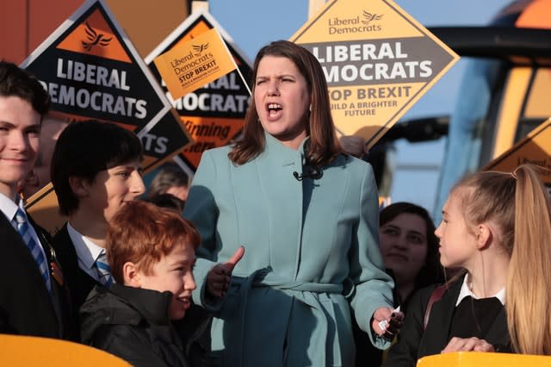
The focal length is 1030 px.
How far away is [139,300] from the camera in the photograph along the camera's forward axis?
11.3 ft

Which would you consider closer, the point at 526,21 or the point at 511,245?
the point at 511,245

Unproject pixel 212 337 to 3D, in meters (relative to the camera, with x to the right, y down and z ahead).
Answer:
(-0.24, 0.59, 3.95)

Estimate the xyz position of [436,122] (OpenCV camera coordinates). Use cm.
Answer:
(233, -87, 1488)

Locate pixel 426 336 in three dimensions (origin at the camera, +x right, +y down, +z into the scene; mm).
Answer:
(544, 551, 3723)

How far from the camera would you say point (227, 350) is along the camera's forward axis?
12.9ft

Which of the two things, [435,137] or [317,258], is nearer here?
[317,258]

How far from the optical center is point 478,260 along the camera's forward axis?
3809 mm

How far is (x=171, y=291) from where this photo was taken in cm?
355

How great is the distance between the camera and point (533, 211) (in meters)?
3.73

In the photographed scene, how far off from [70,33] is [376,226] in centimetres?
211

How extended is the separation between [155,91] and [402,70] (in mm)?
1368

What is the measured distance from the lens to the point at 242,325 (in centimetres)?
390

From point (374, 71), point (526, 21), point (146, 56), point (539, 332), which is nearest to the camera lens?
point (539, 332)

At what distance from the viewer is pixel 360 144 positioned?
5.09 m

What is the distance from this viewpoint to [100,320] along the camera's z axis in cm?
340

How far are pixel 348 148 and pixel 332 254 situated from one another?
1.12 m

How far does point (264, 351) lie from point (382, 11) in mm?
2575

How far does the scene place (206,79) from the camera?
577 cm

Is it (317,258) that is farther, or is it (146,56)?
(146,56)

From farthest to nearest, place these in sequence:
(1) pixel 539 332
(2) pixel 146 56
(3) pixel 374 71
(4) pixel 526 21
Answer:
(4) pixel 526 21
(2) pixel 146 56
(3) pixel 374 71
(1) pixel 539 332

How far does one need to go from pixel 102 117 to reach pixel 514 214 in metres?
2.49

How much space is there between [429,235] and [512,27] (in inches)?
282
